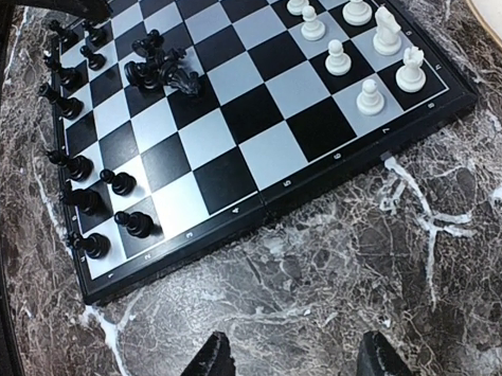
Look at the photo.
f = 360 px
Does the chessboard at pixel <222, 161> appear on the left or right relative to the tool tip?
Left.
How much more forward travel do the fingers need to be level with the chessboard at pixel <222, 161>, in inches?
Approximately 5.2 inches.
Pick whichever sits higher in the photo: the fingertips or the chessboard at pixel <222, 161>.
The chessboard at pixel <222, 161>.
